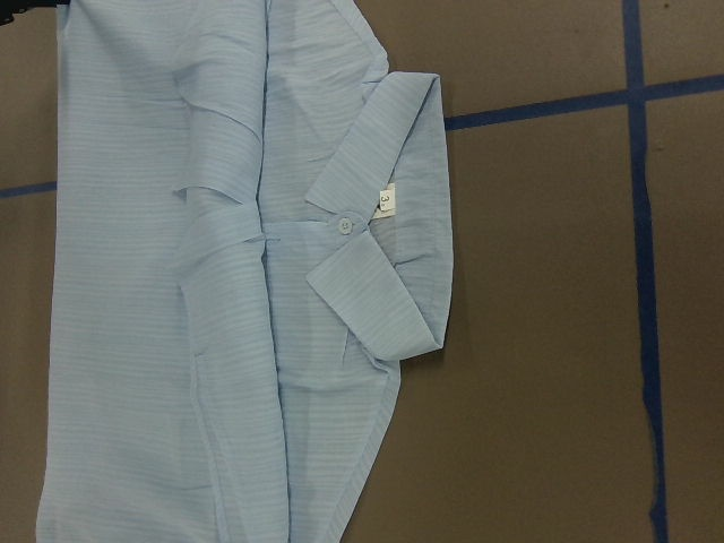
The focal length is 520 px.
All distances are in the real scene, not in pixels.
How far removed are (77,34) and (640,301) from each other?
60.0 cm

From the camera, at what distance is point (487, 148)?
36.7cm

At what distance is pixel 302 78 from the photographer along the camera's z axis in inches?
17.17

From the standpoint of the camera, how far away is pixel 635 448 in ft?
1.011

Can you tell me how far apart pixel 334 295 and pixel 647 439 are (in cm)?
22.4

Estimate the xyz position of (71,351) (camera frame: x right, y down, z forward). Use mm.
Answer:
(-279, 78, 500)

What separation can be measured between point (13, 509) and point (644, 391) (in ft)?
1.864

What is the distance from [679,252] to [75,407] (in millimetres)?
510

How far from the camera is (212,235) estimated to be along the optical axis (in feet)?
1.446

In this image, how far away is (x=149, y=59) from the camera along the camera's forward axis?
0.513 meters

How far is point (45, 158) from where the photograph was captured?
555 mm

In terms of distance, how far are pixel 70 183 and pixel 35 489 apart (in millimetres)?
300

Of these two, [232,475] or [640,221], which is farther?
[232,475]

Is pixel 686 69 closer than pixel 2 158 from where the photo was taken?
Yes

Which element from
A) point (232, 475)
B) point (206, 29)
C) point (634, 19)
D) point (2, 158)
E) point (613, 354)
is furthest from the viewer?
point (2, 158)

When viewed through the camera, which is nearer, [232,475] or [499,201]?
[499,201]

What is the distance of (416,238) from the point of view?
0.377m

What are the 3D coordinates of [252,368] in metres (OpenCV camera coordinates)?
(-0.087, 0.078, 0.414)

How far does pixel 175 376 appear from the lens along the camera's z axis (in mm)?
449

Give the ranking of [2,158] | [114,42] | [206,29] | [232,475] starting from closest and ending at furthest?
[232,475] → [206,29] → [114,42] → [2,158]

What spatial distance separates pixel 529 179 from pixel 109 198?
15.41 inches

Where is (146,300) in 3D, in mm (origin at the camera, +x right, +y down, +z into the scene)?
(-196, 28, 473)

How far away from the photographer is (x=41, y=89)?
57.5cm
